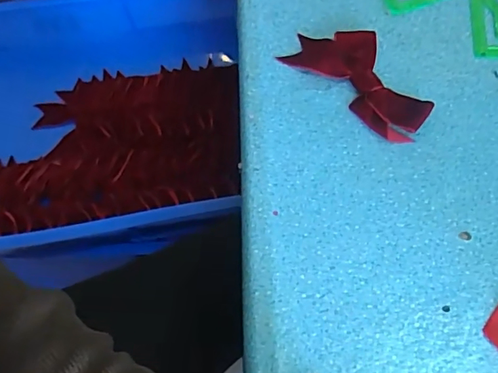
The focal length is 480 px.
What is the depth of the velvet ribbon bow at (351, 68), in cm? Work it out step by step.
Edges: (298, 35), (421, 126)
True size: about 13.8 cm
Size in the image = sqrt((421 - 298)^2 + (126 - 35)^2) = 153 px
Distance from the camera = focal length * true size / size in the image = 480 * 13.8 / 153 = 43.3 cm
